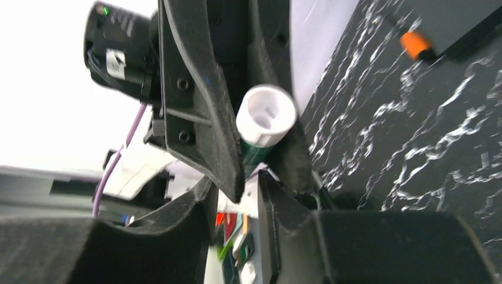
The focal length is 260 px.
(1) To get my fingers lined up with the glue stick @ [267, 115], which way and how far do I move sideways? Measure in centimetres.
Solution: right by 1.4 centimetres
